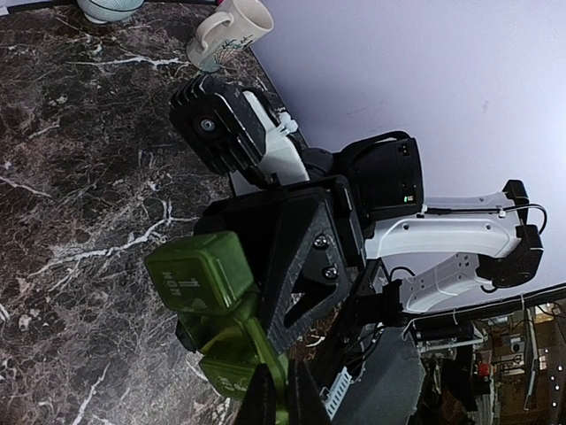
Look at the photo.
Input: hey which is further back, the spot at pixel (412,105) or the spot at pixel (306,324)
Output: spot at pixel (412,105)
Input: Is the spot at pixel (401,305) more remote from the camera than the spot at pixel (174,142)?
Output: Yes
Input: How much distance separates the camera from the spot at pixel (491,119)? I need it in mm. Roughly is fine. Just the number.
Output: 498
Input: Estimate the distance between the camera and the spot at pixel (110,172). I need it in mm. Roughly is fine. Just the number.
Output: 323
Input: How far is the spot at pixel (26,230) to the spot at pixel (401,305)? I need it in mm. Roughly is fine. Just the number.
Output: 566
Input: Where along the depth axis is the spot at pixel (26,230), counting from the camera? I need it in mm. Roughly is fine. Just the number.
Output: 234
